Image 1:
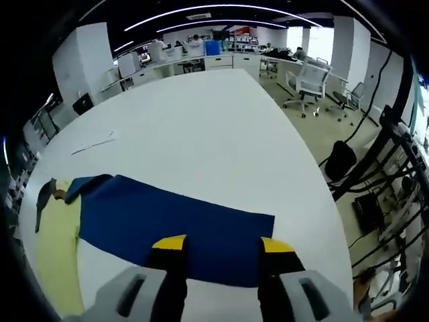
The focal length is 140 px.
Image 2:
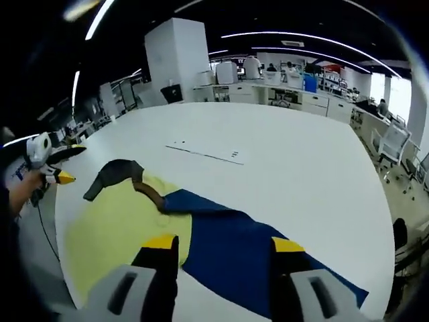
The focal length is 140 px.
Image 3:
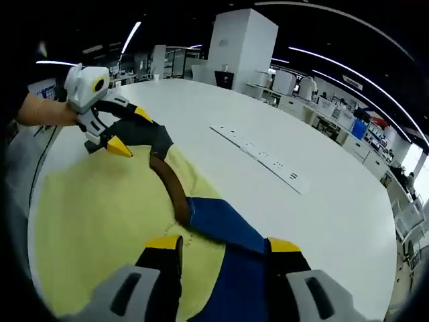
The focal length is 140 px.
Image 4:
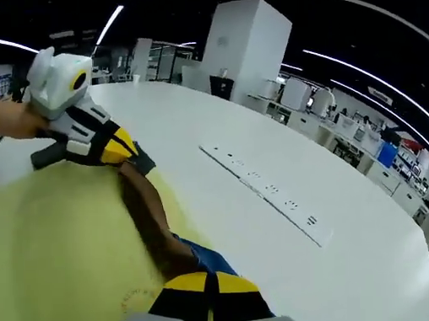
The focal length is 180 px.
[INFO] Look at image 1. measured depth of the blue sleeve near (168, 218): 159 millimetres.
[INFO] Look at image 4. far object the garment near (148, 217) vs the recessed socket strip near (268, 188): The recessed socket strip.
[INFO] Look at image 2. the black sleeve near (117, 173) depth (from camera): 377 millimetres.
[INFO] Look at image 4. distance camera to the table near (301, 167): 417 millimetres.
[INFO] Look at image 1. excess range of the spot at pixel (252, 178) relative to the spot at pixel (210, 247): 54 millimetres.
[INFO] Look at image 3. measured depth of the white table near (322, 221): 194 millimetres.
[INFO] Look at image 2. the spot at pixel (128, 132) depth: 732 millimetres.
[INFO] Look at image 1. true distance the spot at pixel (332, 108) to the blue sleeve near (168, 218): 3307 millimetres.
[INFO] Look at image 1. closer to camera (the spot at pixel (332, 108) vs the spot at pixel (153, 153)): The spot at pixel (153, 153).
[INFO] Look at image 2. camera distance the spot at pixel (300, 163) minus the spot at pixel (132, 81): -4078 millimetres.
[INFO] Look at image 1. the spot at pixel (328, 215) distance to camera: 144 millimetres.
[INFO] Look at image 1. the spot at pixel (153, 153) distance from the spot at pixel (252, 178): 180 millimetres.
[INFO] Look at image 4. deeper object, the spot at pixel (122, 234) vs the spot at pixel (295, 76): The spot at pixel (295, 76).
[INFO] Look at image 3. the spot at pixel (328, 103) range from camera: 1355 millimetres.
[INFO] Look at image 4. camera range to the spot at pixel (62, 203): 157 millimetres.
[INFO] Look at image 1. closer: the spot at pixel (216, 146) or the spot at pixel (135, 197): The spot at pixel (135, 197).
